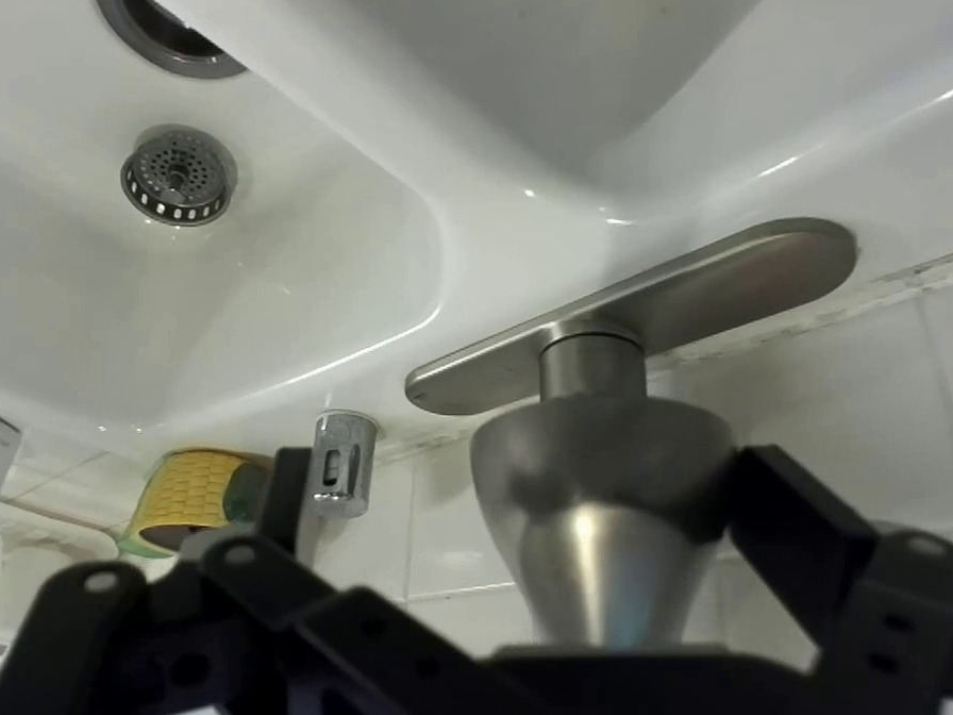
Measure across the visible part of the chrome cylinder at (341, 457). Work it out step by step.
Actual span: about 7.3 cm
Endpoints: (334, 518), (348, 411)
Apparent span = sqrt((348 - 334)^2 + (518 - 411)^2) = 108 px
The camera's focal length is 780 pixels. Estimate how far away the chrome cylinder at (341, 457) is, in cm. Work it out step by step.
Distance from the camera = focal length * actual span / apparent span = 780 * 7.3 / 108 = 52.7 cm
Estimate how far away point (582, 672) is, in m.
0.092
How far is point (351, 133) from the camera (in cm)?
35.0
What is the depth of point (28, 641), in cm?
9.6
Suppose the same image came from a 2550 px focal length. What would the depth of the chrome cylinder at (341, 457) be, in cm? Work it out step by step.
Distance from the camera = focal length * actual span / apparent span = 2550 * 7.3 / 108 = 172.4 cm
